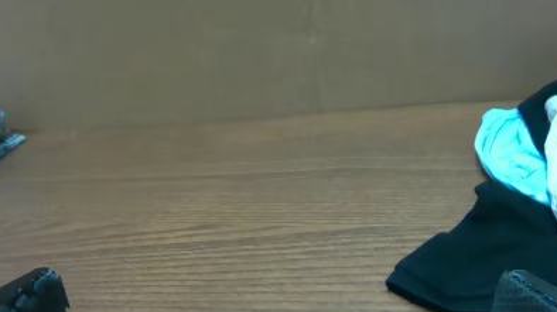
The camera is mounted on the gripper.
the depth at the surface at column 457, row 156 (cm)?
48.5cm.
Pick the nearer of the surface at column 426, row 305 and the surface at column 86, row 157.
The surface at column 426, row 305.
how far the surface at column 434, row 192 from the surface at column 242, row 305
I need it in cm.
20.7cm.
